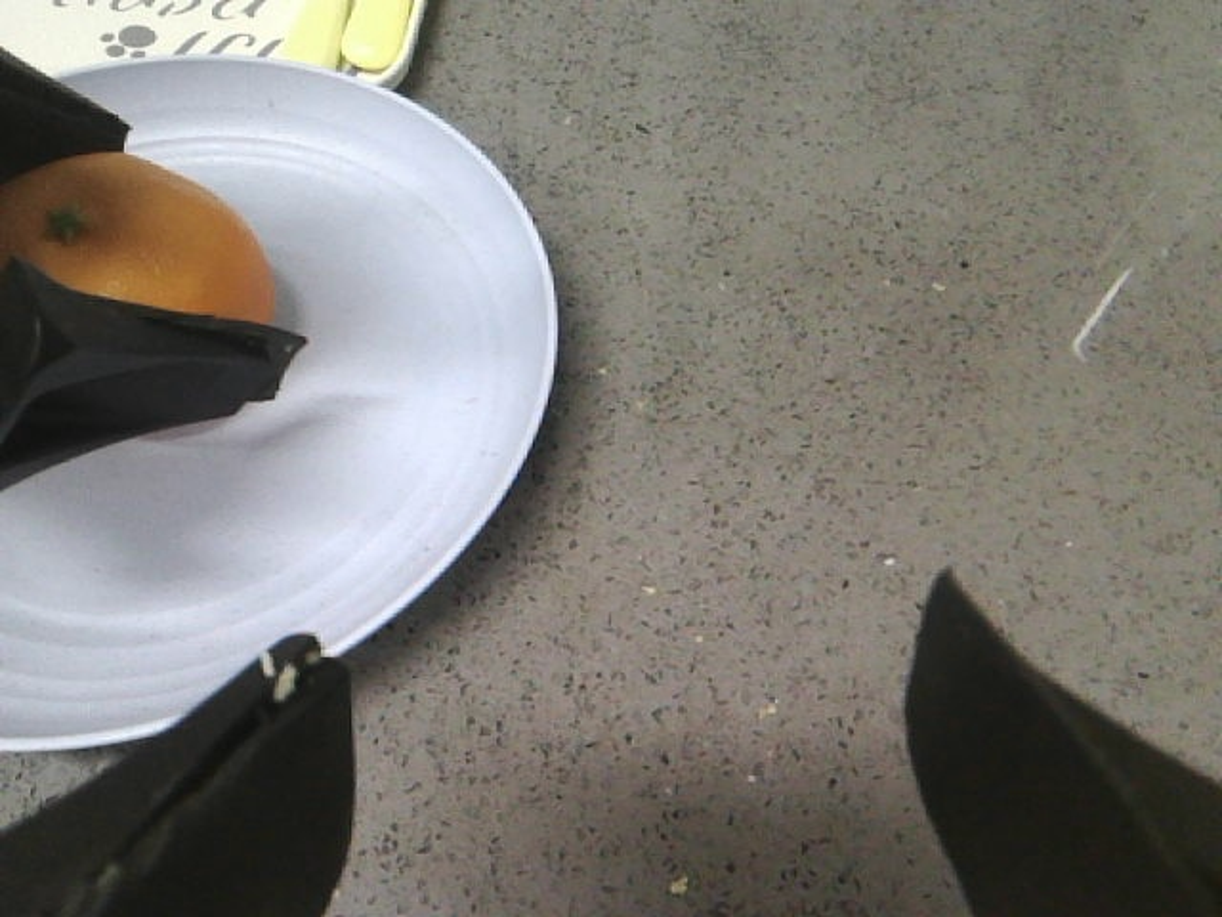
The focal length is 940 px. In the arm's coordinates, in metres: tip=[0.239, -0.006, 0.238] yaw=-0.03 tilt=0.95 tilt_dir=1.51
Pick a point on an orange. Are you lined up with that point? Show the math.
Orange: at (121, 228)
Going straight down, the gripper lands at: (613, 870)
Offset right in the picture ≈ -0.122 m
Offset up in the picture ≈ 0.138 m
Picture right, in the arm's axes = (cos(yaw), sin(yaw)) = (cos(-0.03), sin(-0.03)) = (1.000, -0.030)
Picture up, in the arm's axes = (-sin(yaw), cos(yaw)) = (0.030, 1.000)
Move = offset right · picture right + offset up · picture up = -0.122 · (1.000, -0.030) + 0.138 · (0.030, 1.000) = (-0.118, 0.142) m
Goal = tip + move = (0.239, -0.006) + (-0.118, 0.142) = (0.121, 0.136) m
Distance to move = √((-0.118)² + 0.142²) = 0.185 m
Lined up (within 0.02 m)? 0.185 ≥ 0.02, so no
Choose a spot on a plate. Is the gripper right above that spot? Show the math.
Plate: at (163, 554)
Going straight down, the gripper lands at: (613, 870)
Offset right in the picture ≈ -0.120 m
Offset up in the picture ≈ 0.078 m
Picture right, in the arm's axes = (cos(yaw), sin(yaw)) = (cos(-0.03), sin(-0.03)) = (1.000, -0.030)
Picture up, in the arm's axes = (-sin(yaw), cos(yaw)) = (0.030, 1.000)
Move = offset right · picture right + offset up · picture up = -0.120 · (1.000, -0.030) + 0.078 · (0.030, 1.000) = (-0.118, 0.082) m
Goal = tip + move = (0.239, -0.006) + (-0.118, 0.082) = (0.121, 0.076) m
Distance to move = √((-0.118)² + 0.082²) = 0.144 m
Lined up (within 0.02 m)? 0.144 ≥ 0.02, so no
